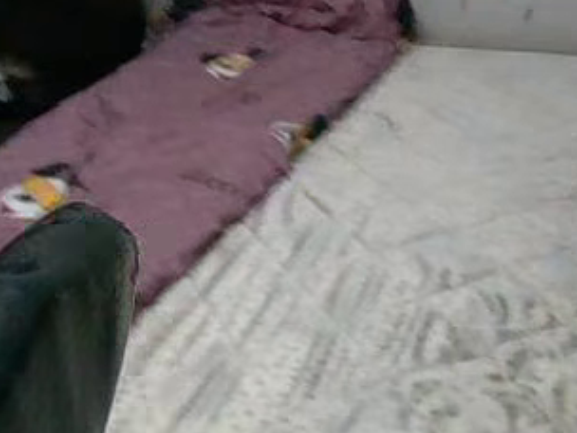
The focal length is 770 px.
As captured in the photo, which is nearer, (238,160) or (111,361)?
(111,361)

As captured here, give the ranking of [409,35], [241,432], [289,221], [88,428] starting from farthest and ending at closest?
[409,35]
[289,221]
[241,432]
[88,428]

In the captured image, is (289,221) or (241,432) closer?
(241,432)

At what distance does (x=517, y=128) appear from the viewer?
3.529 feet

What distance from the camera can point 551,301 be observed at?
0.728 metres

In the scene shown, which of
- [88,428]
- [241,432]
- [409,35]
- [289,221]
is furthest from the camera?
[409,35]

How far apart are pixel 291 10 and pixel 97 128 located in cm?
47.7

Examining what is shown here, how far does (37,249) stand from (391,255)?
29.46 inches

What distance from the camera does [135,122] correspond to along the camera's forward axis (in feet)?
3.691

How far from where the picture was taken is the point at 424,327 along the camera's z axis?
2.323 feet

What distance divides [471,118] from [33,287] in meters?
1.087

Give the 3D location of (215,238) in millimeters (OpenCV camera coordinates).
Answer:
(-81, 25, 864)

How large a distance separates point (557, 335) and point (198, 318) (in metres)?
0.333

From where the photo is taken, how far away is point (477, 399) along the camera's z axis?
0.623 metres

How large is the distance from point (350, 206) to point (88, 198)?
1.025 feet

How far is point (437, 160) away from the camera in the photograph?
1.002 m

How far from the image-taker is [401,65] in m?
1.326

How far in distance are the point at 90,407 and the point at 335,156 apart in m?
0.953

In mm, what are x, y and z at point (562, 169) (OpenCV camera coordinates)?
(346, -58, 958)

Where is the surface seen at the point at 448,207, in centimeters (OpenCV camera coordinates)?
(18.8, -1.0, 89.6)

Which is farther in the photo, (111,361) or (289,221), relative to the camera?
(289,221)

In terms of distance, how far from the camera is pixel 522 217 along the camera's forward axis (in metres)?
0.864

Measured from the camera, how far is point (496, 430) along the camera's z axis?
59.3 centimetres
